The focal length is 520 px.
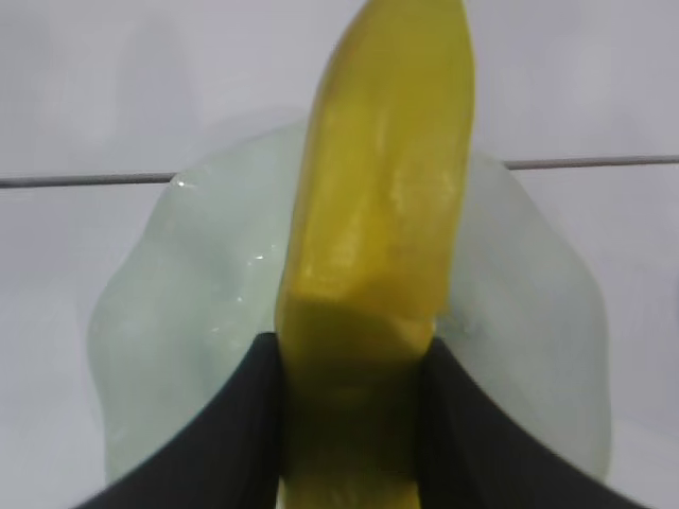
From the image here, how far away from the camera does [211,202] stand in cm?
27.2

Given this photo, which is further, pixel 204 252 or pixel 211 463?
pixel 204 252

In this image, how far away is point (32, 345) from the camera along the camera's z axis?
26.5 cm

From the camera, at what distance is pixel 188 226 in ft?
0.895

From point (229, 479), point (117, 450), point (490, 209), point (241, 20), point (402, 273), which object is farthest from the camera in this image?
point (241, 20)

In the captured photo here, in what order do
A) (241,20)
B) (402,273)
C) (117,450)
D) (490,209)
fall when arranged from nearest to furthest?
(402,273) → (117,450) → (490,209) → (241,20)

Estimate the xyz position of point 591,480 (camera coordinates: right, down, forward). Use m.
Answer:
(0.032, 0.031, 0.067)

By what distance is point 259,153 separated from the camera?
0.281m

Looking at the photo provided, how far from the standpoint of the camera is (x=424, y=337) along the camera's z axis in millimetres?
106

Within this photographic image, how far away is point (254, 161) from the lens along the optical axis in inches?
10.97

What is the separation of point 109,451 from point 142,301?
7.3 centimetres

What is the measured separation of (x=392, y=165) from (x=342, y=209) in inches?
0.50

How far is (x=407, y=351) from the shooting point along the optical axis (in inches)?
4.10

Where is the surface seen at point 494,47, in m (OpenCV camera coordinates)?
(0.096, -0.118, 0.325)

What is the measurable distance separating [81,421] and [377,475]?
0.205 meters

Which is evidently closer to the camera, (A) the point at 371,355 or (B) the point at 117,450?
(A) the point at 371,355

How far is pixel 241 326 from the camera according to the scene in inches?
10.38

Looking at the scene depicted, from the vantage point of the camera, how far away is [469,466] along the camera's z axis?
7.1 centimetres

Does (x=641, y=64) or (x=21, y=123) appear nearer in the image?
(x=21, y=123)

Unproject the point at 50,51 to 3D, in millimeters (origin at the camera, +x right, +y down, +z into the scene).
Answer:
(-168, -108, 304)

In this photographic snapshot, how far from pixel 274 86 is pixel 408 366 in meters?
0.240

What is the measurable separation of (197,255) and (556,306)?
19.4 cm

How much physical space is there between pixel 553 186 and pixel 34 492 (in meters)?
0.313

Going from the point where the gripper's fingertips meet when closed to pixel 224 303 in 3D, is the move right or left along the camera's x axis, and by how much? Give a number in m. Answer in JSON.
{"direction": "left", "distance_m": 0.061}

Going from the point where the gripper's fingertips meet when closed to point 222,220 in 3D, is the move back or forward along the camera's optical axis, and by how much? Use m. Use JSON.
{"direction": "forward", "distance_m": 0.151}

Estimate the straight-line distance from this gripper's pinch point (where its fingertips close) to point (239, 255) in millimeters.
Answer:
160

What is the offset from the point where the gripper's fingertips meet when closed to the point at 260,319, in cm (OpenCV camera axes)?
(-4.3, 1.0, 14.4)
